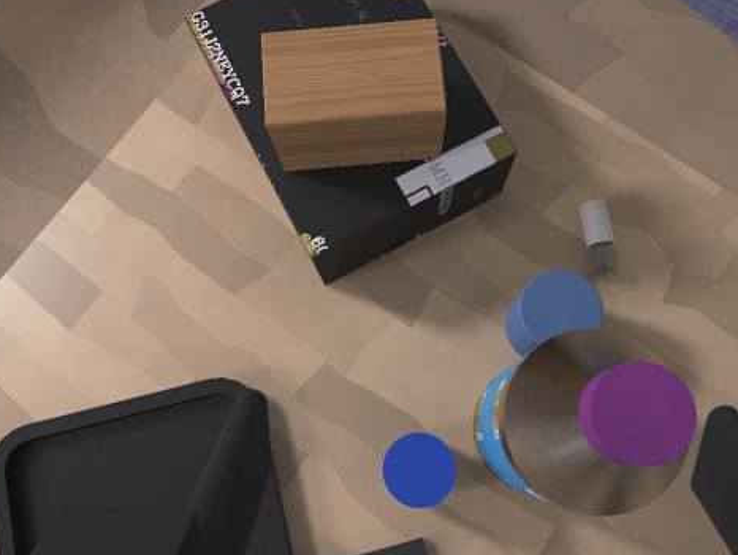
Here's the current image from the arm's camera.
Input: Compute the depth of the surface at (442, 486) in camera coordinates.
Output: Approx. 27.7 cm.
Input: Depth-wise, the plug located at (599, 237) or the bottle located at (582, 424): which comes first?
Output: The bottle.
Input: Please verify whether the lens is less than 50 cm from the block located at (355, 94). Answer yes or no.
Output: Yes.
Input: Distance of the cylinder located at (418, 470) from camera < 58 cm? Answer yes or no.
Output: Yes.
